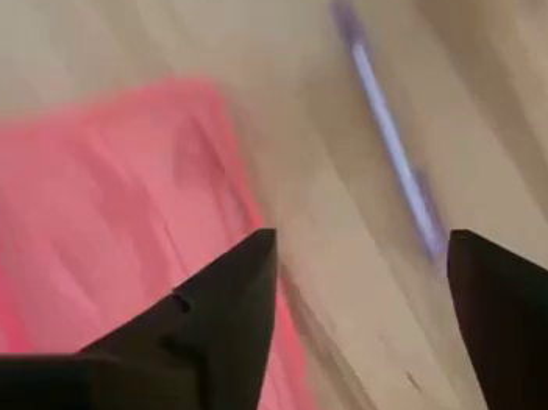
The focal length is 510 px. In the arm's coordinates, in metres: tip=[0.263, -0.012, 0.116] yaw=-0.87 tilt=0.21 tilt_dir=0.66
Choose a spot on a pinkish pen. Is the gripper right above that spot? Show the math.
Pinkish pen: at (397, 153)
Going straight down, the gripper lands at: (339, 160)
Error right in the picture ≈ 0.027 m
Error up in the picture ≈ 0.003 m
Picture right, in the arm's axes = (cos(yaw), sin(yaw)) = (cos(-0.87), sin(-0.87)) = (0.645, -0.764)
Picture up, in the arm's axes = (-sin(yaw), cos(yaw)) = (0.764, 0.645)
Move = error right × picture right + error up × picture up = 0.027 × (0.645, -0.764) + 0.003 × (0.764, 0.645) = (0.020, -0.019) m
Target = tip + move = (0.263, -0.012) + (0.020, -0.019) = (0.283, -0.031) m
Distance to move = √(0.020² + (-0.019)²) = 0.028 m
Lined up (within 0.02 m)? 0.028 ≥ 0.02, so no
